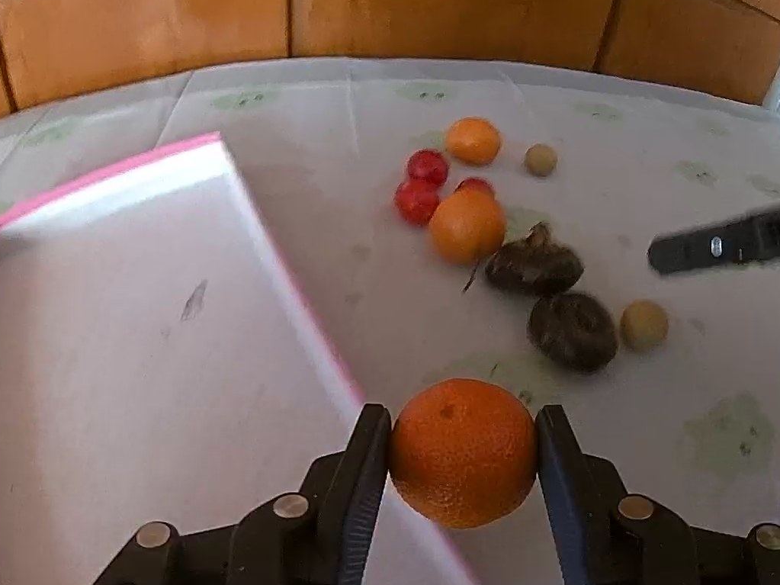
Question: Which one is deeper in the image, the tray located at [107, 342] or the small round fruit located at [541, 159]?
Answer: The small round fruit

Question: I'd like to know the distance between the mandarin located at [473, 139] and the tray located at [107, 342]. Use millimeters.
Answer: Approximately 262 millimeters

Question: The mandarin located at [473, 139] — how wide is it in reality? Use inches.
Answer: Approximately 1.5 inches

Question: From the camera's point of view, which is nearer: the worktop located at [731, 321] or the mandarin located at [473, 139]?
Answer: The worktop

